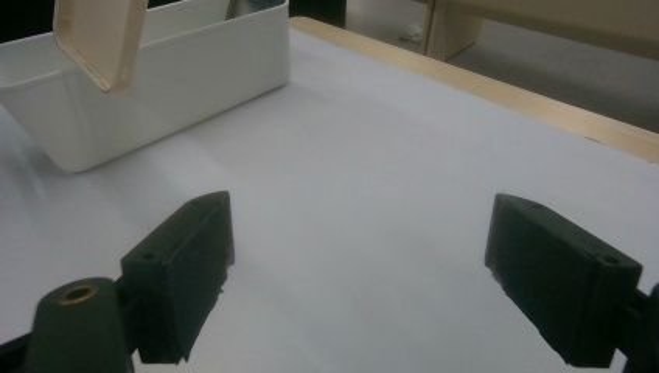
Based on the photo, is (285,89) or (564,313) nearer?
(564,313)

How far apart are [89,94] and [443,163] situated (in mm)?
303

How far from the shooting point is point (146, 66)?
0.950 feet

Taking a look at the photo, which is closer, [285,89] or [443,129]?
[443,129]

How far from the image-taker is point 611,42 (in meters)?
1.248

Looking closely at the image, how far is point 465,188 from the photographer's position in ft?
0.905

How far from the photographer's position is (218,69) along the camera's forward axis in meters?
0.336

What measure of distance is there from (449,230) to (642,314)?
0.188 m

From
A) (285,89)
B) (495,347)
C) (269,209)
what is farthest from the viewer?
(285,89)

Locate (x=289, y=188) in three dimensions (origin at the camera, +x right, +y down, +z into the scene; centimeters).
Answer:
(-3.2, 0.1, 28.5)

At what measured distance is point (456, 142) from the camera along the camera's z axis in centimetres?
31.9

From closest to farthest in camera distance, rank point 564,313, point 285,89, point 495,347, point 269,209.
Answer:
point 564,313, point 495,347, point 269,209, point 285,89

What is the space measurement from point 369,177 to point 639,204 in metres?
0.203

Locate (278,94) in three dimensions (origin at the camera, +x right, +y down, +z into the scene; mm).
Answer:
(-57, -110, 396)

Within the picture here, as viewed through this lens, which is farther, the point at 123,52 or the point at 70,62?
the point at 70,62

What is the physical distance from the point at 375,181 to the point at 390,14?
2.514 m

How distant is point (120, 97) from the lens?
28.9 centimetres

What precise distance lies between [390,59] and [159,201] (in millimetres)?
385

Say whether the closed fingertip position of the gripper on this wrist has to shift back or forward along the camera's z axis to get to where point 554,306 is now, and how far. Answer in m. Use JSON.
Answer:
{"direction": "back", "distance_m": 0.039}

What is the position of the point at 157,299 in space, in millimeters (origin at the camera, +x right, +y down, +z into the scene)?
(-32, 21, 64)

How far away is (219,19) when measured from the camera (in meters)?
0.409

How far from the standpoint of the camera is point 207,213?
0.082 meters

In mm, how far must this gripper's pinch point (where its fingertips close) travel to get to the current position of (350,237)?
138

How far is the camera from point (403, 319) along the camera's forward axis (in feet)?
0.661

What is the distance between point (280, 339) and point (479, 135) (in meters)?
0.257

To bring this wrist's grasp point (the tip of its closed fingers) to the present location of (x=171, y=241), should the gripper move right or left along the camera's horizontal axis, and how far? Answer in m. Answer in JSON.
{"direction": "left", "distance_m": 0.041}

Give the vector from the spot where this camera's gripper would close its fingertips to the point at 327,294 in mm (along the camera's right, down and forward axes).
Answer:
(-9, 60, 104)
